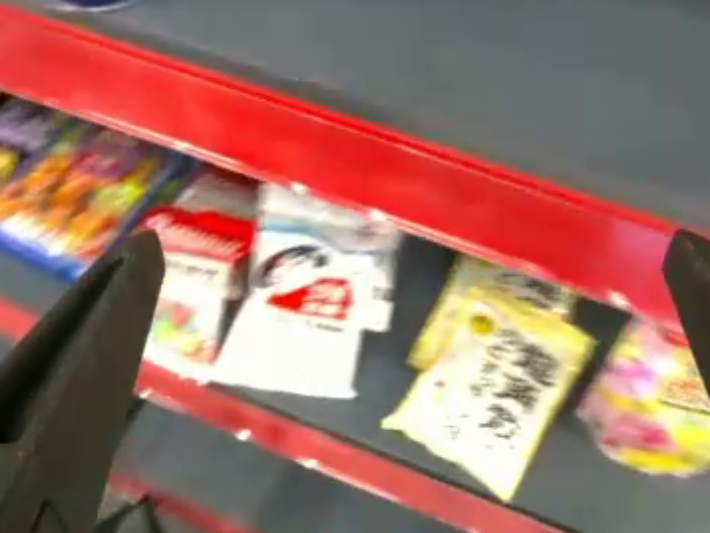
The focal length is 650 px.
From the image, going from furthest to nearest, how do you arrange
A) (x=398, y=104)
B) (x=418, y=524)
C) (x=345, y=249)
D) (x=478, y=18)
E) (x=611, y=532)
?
(x=418, y=524)
(x=345, y=249)
(x=611, y=532)
(x=478, y=18)
(x=398, y=104)

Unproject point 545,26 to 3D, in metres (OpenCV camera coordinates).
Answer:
(0.092, -0.116, 0.316)

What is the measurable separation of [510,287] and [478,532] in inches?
9.93

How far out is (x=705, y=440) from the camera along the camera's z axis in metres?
0.572

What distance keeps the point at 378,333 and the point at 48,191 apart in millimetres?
408

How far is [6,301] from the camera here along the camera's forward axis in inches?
27.90

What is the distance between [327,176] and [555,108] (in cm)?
10.2

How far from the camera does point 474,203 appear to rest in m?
0.272

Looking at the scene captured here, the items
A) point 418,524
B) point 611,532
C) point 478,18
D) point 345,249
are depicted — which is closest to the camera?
point 478,18

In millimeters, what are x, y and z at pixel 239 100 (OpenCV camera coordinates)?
(-50, -72, 285)

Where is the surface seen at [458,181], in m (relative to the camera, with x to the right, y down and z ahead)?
(0.042, -0.035, 0.269)

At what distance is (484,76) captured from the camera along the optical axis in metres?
0.291

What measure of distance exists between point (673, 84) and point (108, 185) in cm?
62.7

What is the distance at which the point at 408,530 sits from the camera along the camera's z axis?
100.0 centimetres

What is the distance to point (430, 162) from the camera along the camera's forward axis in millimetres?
269

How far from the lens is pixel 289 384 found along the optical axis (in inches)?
25.54

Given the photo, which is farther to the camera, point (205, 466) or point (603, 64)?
point (205, 466)

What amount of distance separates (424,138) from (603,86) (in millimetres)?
90

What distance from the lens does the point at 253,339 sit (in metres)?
0.664

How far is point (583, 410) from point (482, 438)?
10.9 centimetres

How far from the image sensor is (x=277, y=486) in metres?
1.030

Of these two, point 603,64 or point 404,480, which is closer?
point 603,64

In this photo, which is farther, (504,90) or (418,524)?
(418,524)
